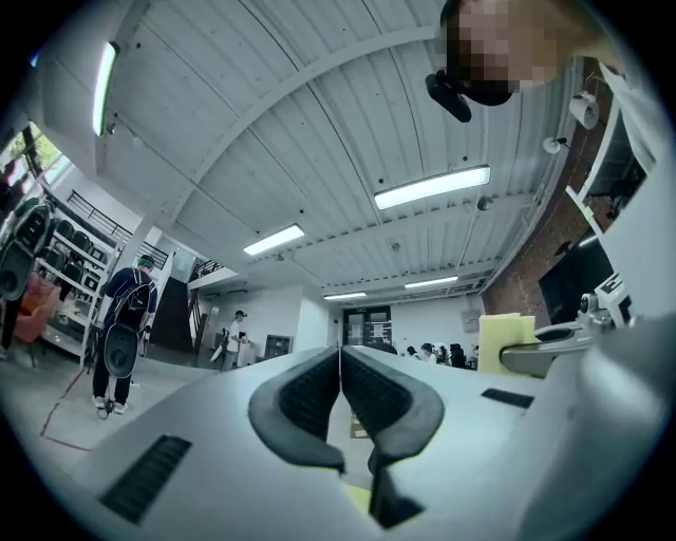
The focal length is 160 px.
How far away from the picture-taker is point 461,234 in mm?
2292

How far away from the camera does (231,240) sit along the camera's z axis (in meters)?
2.700

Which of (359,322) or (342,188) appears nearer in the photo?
(342,188)

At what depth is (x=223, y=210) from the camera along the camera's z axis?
196.8cm

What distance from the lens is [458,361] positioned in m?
3.243

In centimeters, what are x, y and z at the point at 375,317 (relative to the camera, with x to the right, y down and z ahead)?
(118.2, 149.8, 474.7)

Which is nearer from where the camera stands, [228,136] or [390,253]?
[228,136]

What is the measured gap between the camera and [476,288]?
368.8 centimetres

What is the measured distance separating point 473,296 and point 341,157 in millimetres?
5140

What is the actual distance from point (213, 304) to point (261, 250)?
4.389 meters

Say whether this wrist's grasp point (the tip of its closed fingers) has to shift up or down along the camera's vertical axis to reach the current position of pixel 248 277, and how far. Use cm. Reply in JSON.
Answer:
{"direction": "down", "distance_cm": 16.1}

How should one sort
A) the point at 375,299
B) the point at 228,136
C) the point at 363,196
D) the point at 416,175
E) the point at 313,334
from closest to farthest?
1. the point at 228,136
2. the point at 416,175
3. the point at 363,196
4. the point at 313,334
5. the point at 375,299

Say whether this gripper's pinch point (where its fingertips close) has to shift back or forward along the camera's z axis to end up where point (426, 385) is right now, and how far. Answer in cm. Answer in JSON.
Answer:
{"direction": "back", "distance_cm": 5.6}

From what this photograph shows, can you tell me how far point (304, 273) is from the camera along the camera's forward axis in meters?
3.657

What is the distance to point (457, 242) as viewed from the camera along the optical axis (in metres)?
2.491

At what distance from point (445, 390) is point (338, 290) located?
4359 mm

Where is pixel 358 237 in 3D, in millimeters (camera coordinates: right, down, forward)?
(326, -499, 2408)

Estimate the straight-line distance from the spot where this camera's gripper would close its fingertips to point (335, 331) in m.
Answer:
5.032

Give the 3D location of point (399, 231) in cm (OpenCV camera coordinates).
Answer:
(89.2, -53.8, 215.5)

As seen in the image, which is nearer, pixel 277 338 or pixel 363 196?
pixel 363 196

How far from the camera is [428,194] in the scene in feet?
4.422

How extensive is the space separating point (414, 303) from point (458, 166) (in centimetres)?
404.0

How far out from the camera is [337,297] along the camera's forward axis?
4112mm

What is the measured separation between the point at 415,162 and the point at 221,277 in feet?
16.333

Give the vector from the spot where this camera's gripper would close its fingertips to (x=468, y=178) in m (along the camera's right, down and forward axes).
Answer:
(1.207, -0.903, 0.994)

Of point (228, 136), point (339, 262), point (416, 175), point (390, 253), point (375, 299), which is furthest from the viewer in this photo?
point (375, 299)

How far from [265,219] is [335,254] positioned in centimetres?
139.4
